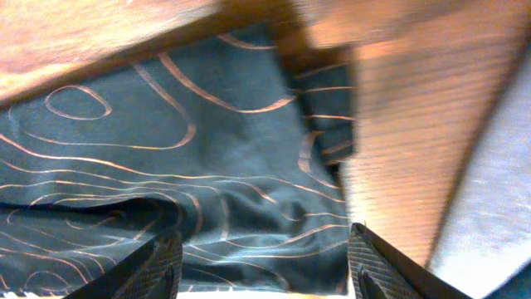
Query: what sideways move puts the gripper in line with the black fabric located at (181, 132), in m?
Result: It comes to 0.031 metres left.
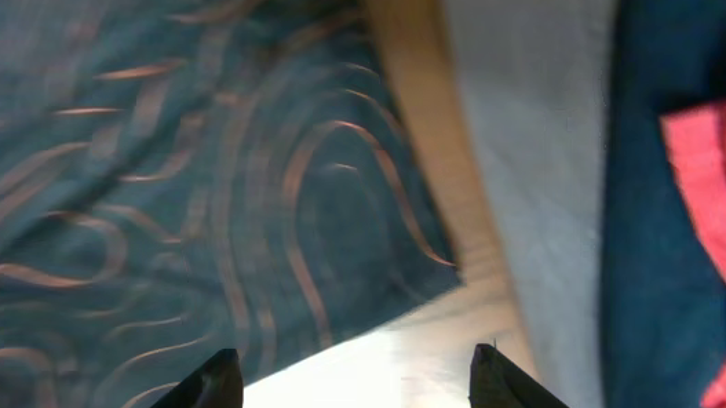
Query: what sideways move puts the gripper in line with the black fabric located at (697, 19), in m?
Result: It comes to 0.124 metres right.
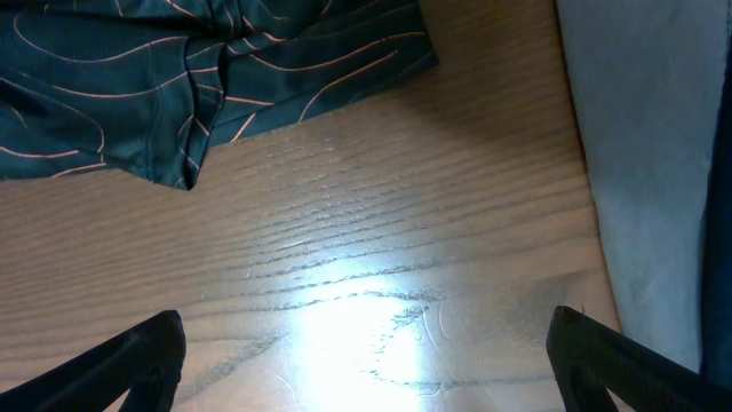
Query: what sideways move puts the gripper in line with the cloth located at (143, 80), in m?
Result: It comes to 0.111 metres left.
